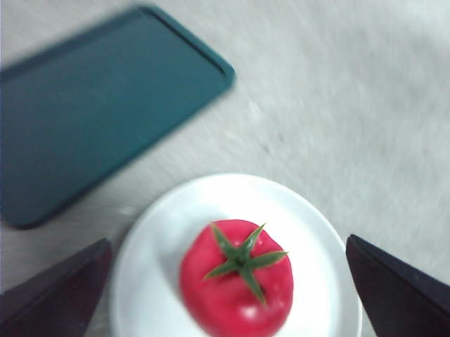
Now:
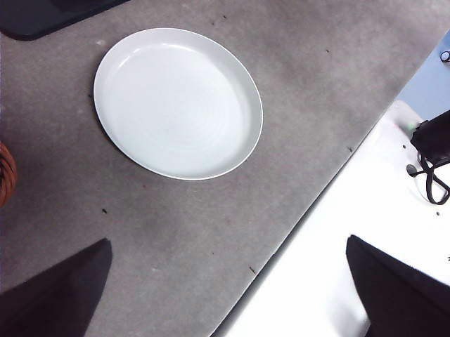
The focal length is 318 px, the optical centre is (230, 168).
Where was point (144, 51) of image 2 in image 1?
[181, 214]
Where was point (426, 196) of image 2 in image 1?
out of view
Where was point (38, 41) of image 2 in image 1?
[45, 226]
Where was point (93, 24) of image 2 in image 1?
[117, 186]
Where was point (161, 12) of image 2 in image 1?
[200, 150]
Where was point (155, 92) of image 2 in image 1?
hidden
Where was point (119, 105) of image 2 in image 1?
[149, 309]
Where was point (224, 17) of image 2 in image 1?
[280, 137]
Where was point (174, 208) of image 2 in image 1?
out of view
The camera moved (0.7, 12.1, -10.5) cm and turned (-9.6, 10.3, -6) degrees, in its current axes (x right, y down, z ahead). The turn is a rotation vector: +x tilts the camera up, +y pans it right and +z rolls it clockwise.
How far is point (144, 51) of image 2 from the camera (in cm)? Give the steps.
Same point in image 1: (181, 214)
Lens distortion: small
Without the rotation = (181, 214) rotated by (9.6, -10.3, 6) degrees = (119, 153)
Disparity in y = 153 - 51 = 102 px
Pixels from centre = 153 - 168 = -15 px
Depth = (focal length · move down - pixels from centre · move ahead) / disparity = (318 · 12.1 - (-15) · (-10.5)) / 102 = (3847.8 - 157.5) / 102 = 3690.3 / 102 = 36.2 cm
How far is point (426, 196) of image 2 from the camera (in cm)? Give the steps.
Same point in image 1: out of view, so can't triangulate
Depth by eye ≈ 46.4 cm
